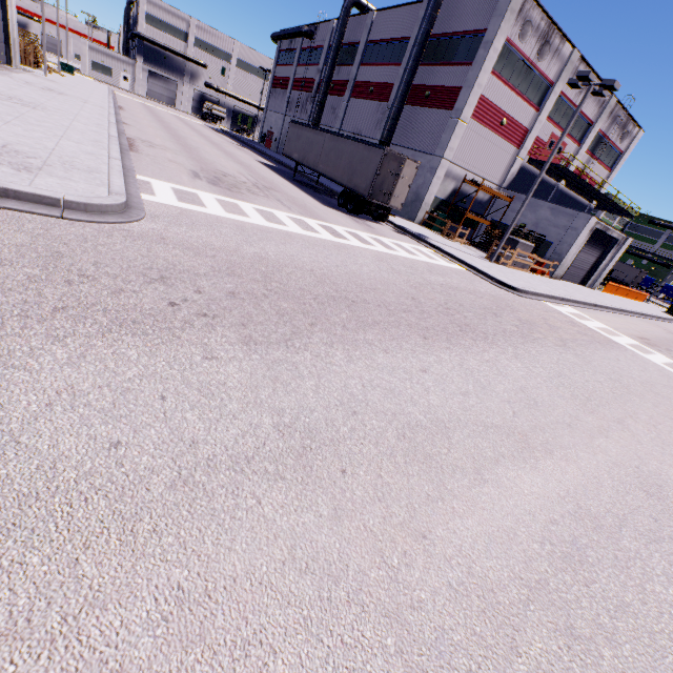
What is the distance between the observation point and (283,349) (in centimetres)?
500

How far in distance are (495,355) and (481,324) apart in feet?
6.72

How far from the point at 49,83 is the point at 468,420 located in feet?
115

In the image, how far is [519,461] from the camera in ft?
15.1

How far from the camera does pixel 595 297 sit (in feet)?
83.8

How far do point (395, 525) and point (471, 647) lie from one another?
3.09ft

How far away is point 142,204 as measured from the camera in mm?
8359

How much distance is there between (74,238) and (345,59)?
41014 millimetres

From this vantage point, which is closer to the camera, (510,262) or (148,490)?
(148,490)

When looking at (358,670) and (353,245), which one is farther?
(353,245)

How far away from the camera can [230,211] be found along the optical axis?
435 inches

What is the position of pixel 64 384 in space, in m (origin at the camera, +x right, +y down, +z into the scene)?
(-2.57, 0.45, 3.19)

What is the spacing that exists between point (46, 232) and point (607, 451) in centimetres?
1009

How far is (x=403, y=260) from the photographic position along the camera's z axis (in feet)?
45.5

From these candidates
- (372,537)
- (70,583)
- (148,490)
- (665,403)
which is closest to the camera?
(70,583)

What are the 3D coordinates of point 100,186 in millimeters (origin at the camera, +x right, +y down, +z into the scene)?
(-5475, -3476, 7805)

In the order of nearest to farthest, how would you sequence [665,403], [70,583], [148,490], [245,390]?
[70,583] < [148,490] < [245,390] < [665,403]

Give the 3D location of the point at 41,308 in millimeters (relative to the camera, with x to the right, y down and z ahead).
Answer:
(-3487, -329, 3979)

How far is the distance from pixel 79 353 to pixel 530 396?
7.21 m

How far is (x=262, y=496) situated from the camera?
2891 millimetres

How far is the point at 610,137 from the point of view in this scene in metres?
32.8

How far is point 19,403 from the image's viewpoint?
2.87m

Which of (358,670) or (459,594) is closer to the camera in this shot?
(358,670)
